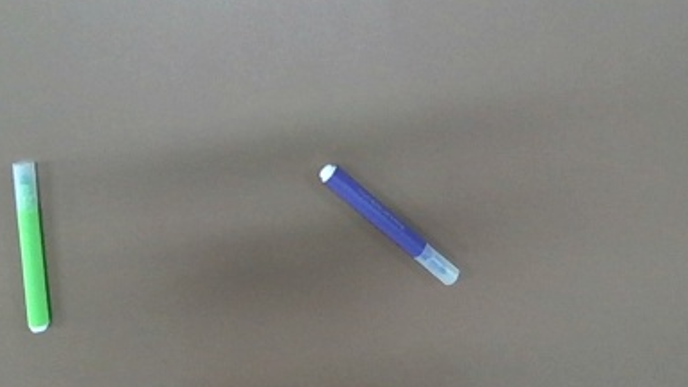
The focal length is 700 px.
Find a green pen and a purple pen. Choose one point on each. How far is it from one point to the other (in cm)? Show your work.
Green pen: at (36, 303), depth ~ 52.6 cm
Purple pen: at (335, 178), depth ~ 51.1 cm
Gap in the image plane ~ 24.6 cm
Depth gap = 52.6 - 51.1 = 1.5 cm
Straight-line distance = sqrt(gap in the image plane**2 + depth gap**2) = sqrt(24.6**2 + 1.5**2) = 24.6 cm
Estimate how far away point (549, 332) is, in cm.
54.7
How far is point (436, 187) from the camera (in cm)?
52.1
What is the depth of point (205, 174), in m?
0.515
